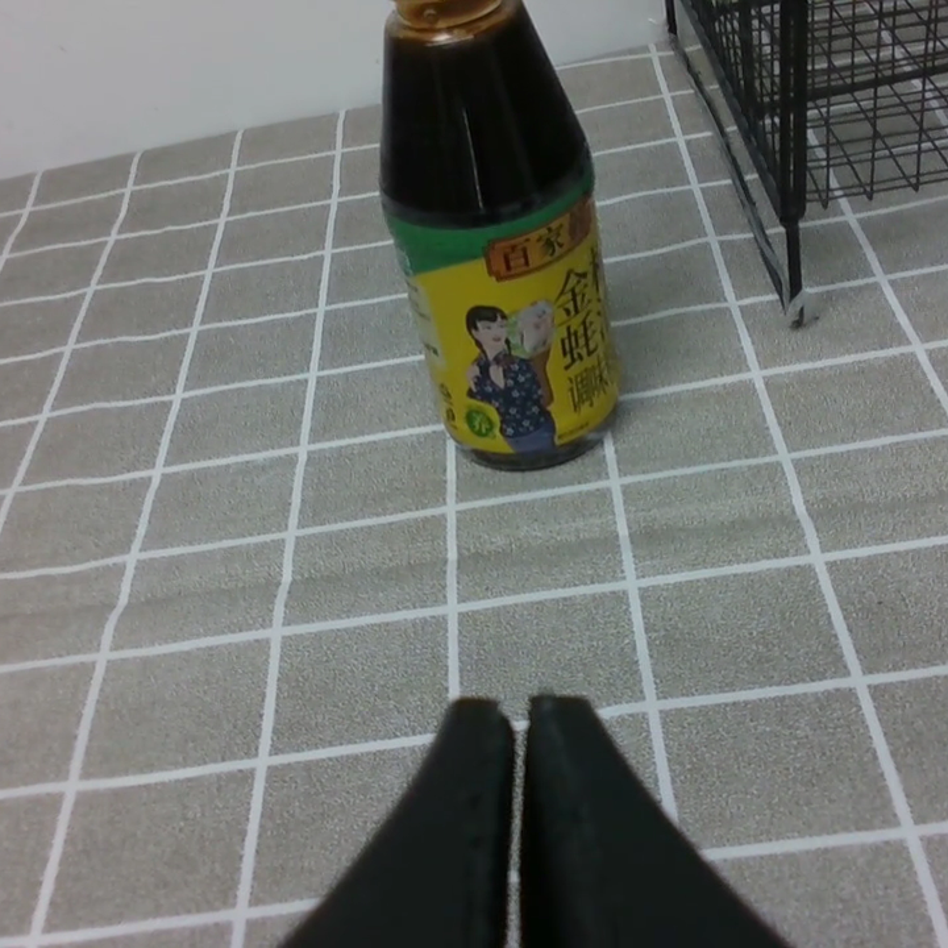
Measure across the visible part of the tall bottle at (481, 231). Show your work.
Physical span ≈ 5.2 cm
Edge pixels: (395, 243), (596, 217)
Span in the image = √((596 − 395)² + (243 − 217)²) = 203 px
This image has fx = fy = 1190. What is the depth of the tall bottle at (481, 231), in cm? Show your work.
Distance = focal length × physical span ÷ span in the image = 1190 × 5.2 ÷ 203 = 30.5 cm
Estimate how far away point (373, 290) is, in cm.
43.8
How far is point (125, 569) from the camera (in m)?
0.35
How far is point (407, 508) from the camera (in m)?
0.35
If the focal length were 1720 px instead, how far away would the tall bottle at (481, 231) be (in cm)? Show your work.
Distance = focal length × physical span ÷ span in the image = 1720 × 5.2 ÷ 203 = 44.1 cm
